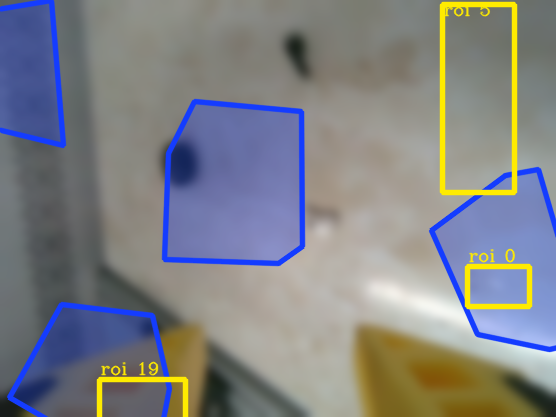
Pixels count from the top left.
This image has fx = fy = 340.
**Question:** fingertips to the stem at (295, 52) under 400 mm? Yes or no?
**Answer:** Yes.

